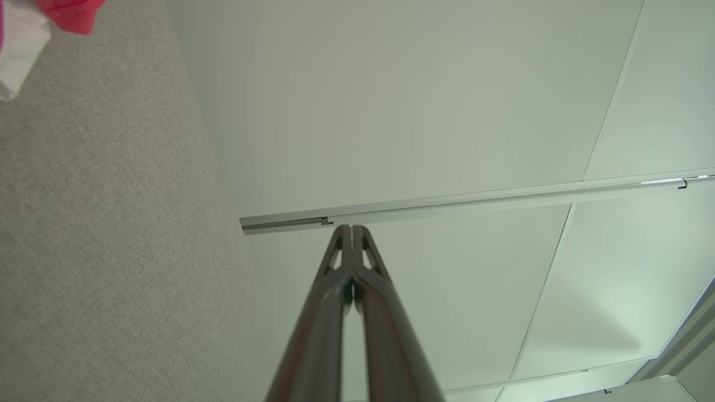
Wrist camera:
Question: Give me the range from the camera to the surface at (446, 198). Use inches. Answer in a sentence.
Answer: Relative to the camera, the surface at (446, 198) sits at a depth of 30.7 in.

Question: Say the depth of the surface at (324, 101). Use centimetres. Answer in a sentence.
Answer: The surface at (324, 101) has a depth from the camera of 62.3 cm.

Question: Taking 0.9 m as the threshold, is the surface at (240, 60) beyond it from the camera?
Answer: No.

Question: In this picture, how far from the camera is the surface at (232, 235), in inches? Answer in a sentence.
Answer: The surface at (232, 235) is at a depth of 16.0 in.

